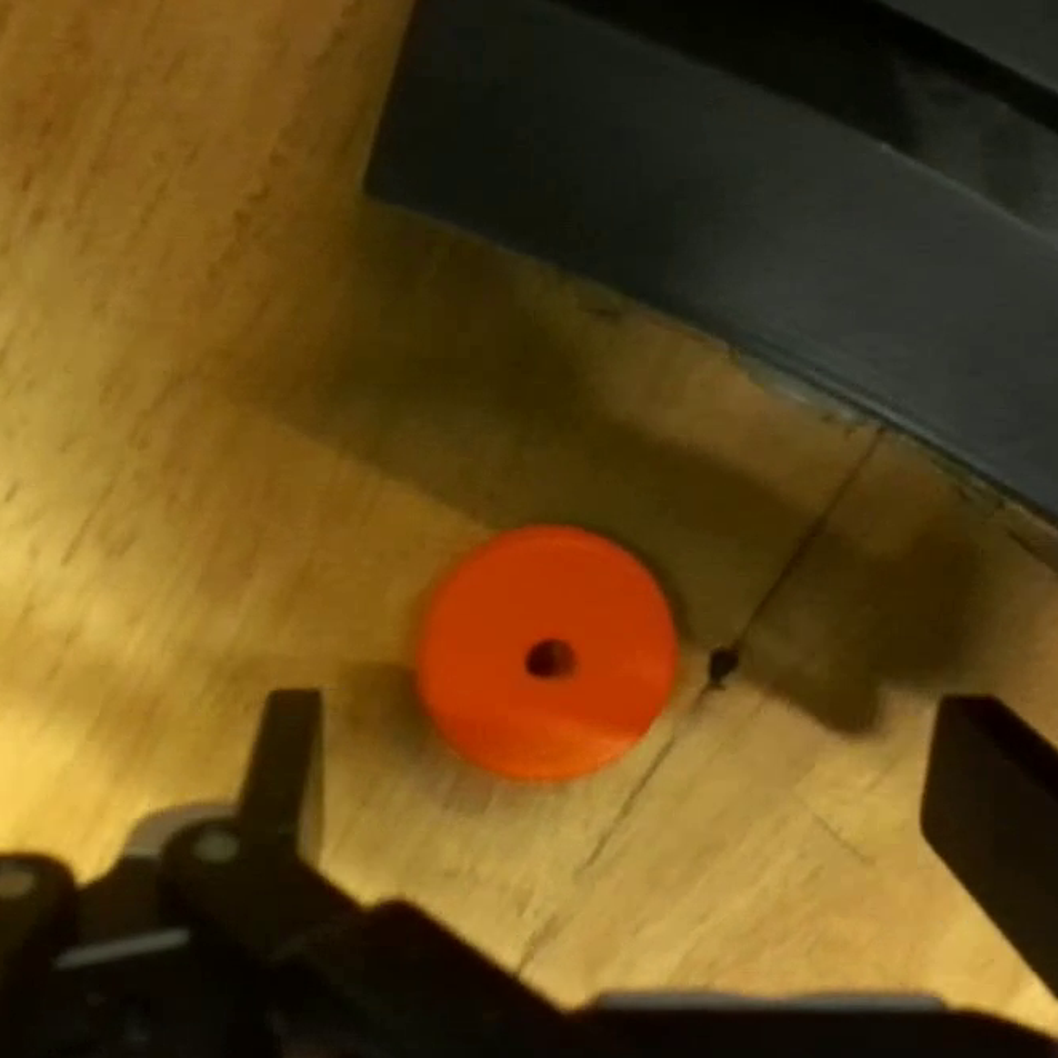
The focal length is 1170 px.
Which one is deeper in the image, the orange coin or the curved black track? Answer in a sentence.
Depth comparison of the curved black track and the orange coin: the farther is the orange coin.
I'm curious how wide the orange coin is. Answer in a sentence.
A gripper closing on the orange coin needs an opening of about 0.037 m.
